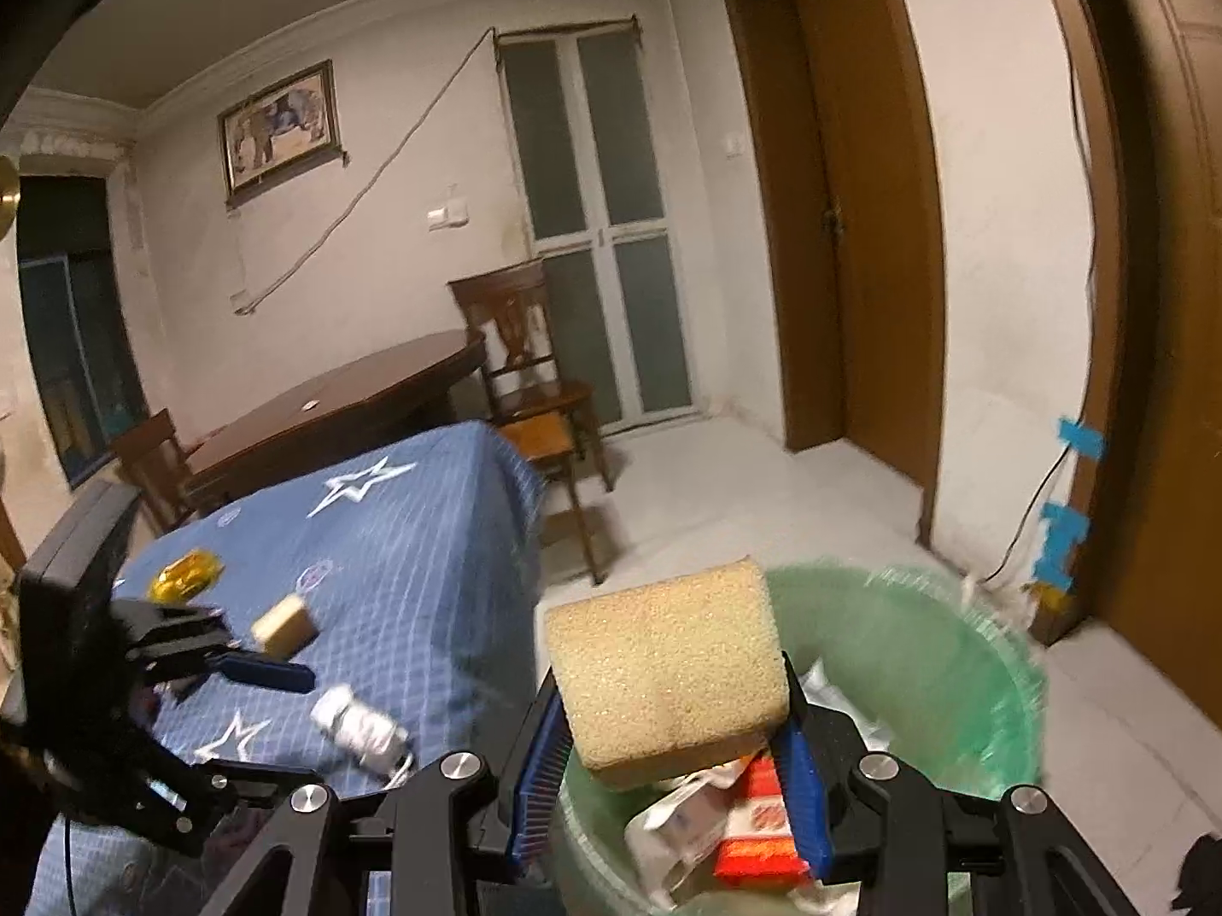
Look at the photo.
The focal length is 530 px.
true width of the yellow sponge - 41 mm
the dark table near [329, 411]/the wad closer to camera - the wad
